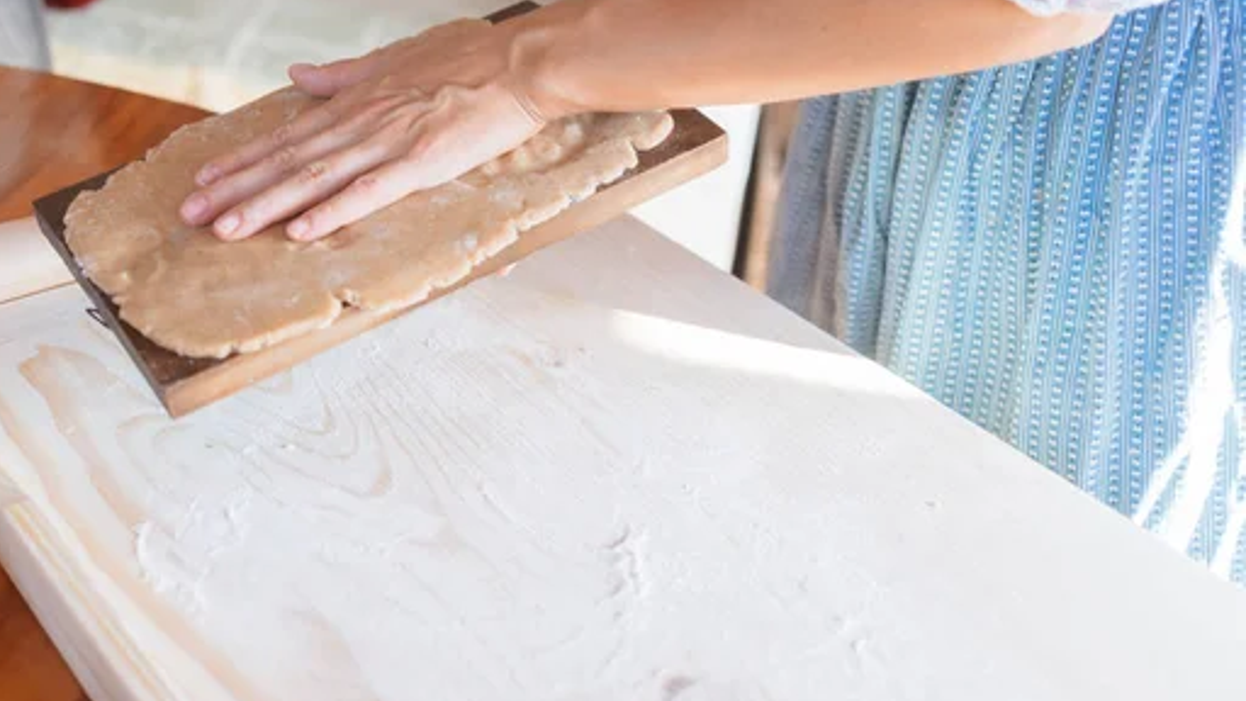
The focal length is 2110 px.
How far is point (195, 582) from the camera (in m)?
0.899
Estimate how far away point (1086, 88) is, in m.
1.062
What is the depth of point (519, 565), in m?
0.910
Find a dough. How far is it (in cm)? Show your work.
Position in the image: (339, 264)
Edge pixels: (86, 273), (660, 142)
Span in the image = √((660 - 86)² + (273 - 142)²) = 589 px
Physical span ≈ 27.0 cm
Distance = focal length × physical span / span in the image = 2110 × 27.0 / 589 = 96.7 cm
